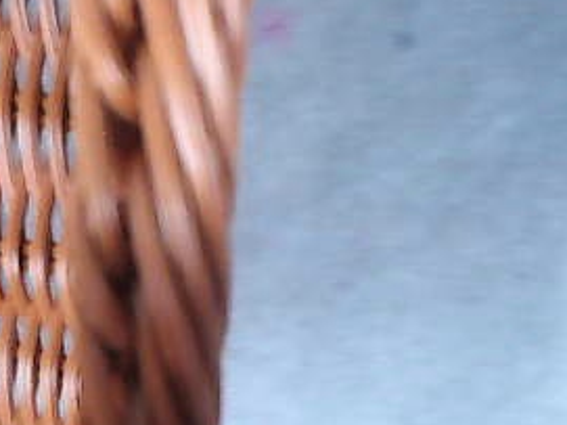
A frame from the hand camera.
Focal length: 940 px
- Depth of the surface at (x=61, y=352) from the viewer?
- ~17.2 cm
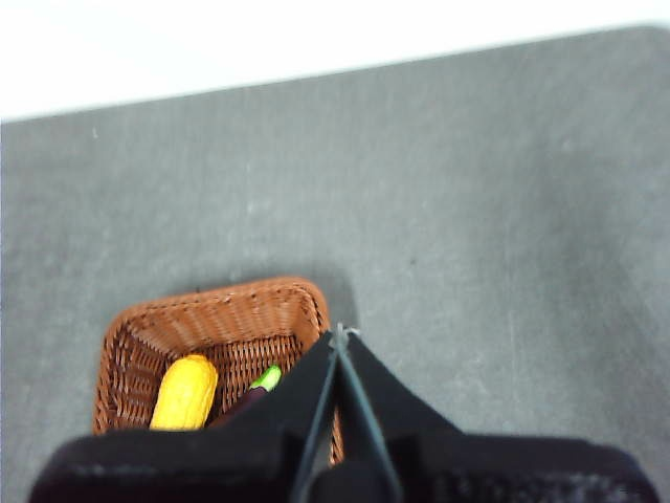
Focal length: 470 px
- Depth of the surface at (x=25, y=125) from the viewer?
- ~61.2 cm
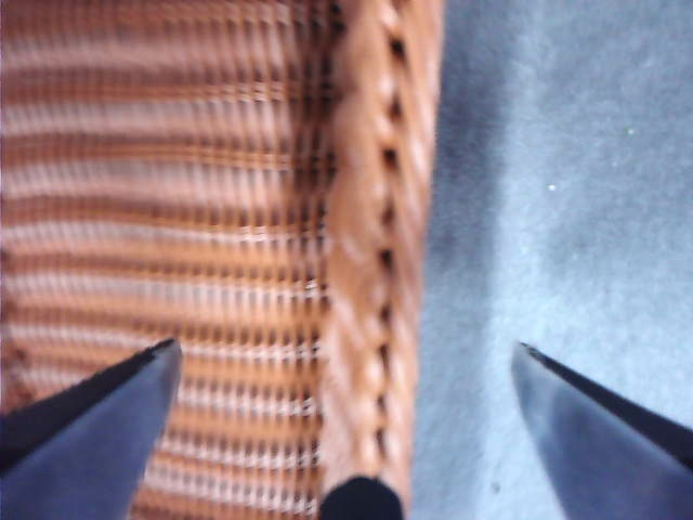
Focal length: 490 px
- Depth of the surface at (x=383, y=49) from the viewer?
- ~13.0 cm
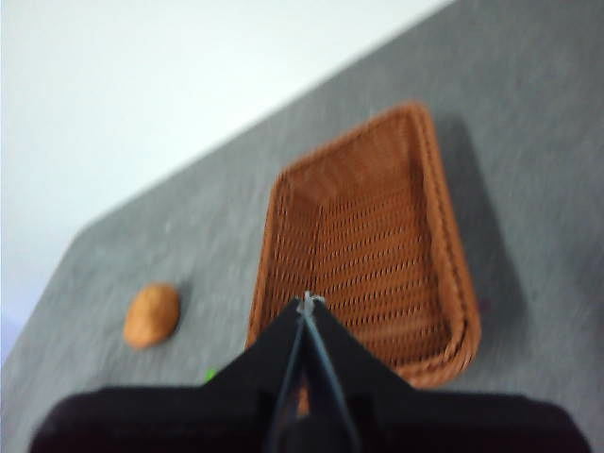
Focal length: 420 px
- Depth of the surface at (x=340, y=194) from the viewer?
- ~48.3 cm
